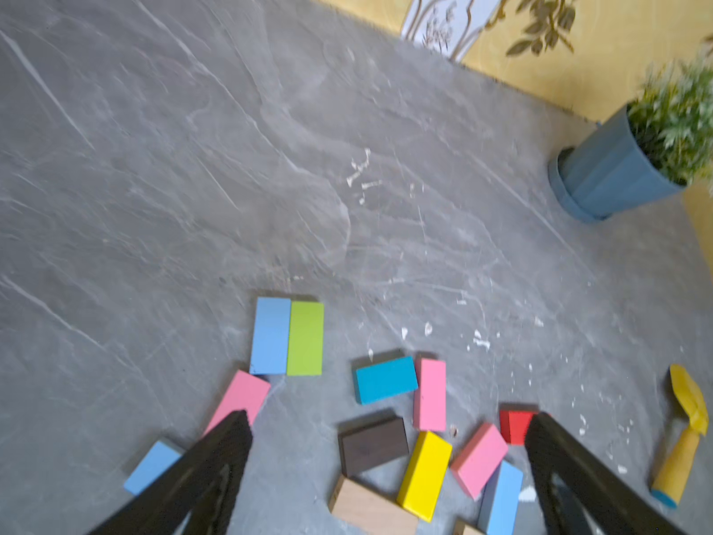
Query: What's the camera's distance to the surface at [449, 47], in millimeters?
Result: 496 mm
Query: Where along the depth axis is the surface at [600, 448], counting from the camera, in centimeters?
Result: 34.8 cm
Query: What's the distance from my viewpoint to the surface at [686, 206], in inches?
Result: 23.1 in
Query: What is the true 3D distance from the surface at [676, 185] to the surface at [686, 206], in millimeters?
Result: 395 mm
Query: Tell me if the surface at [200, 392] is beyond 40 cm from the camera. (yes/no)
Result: no
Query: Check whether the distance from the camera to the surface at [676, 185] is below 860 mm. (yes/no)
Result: yes
